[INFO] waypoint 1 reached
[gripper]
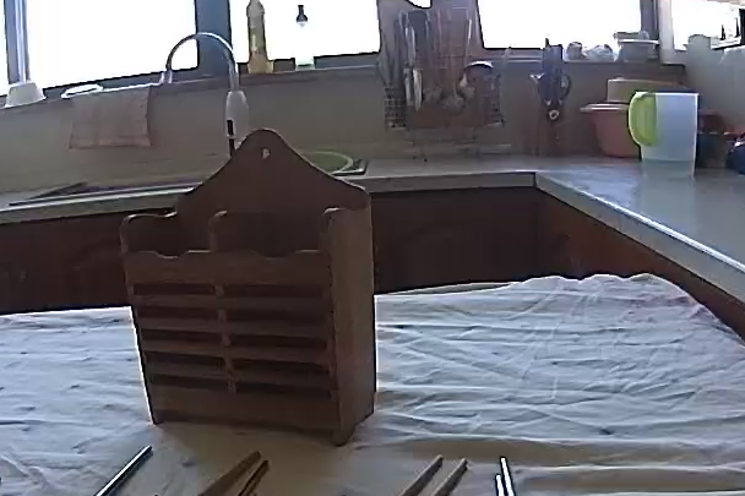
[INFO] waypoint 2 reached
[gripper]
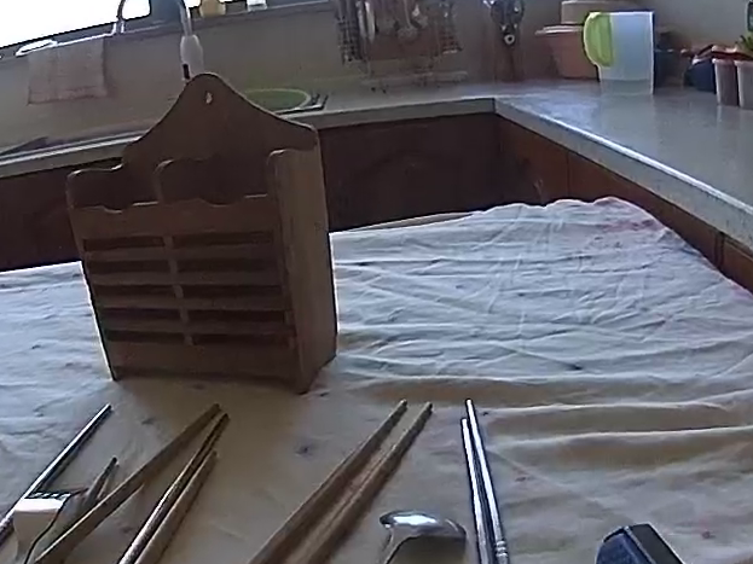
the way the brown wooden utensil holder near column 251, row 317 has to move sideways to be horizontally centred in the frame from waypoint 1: right.
